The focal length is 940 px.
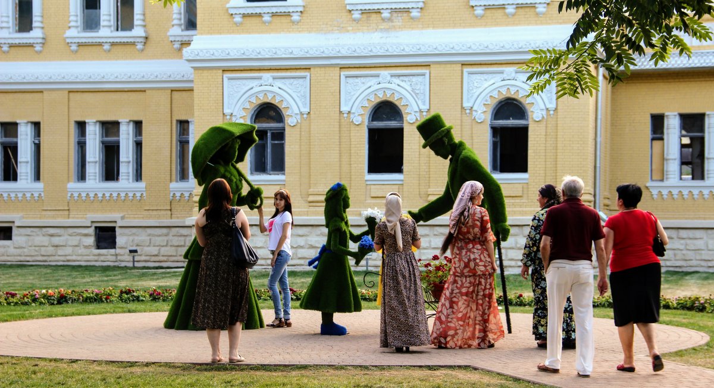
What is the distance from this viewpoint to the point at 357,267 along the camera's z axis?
22203mm

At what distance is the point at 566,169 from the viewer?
861 inches

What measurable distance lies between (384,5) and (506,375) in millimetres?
15321

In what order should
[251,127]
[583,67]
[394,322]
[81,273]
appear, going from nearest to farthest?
[583,67] → [394,322] → [251,127] → [81,273]

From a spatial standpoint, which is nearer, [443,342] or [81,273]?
[443,342]

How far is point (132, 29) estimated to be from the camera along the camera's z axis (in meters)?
26.4

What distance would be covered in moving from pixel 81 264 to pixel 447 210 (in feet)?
55.5

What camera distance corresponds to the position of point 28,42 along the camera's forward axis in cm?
2625

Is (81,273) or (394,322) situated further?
(81,273)

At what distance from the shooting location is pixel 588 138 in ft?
71.9

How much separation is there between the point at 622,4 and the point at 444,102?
1530 centimetres

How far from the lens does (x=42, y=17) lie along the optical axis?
1042 inches

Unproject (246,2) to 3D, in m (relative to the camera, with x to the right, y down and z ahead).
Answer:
(-2.72, -4.67, 23.00)

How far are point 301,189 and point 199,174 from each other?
11114 mm

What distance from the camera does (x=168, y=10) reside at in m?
26.1

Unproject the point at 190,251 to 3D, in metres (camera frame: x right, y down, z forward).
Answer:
(-2.08, 0.71, 11.75)

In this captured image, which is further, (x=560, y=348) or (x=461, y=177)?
(x=461, y=177)

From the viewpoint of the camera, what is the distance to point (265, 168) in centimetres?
2347

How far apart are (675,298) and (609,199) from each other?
8.70 m

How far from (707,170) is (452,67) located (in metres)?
7.35

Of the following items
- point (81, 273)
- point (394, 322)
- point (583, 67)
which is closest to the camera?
point (583, 67)

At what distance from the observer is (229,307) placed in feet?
29.6

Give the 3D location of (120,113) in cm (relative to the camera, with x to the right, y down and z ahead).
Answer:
(-664, -225, 2638)
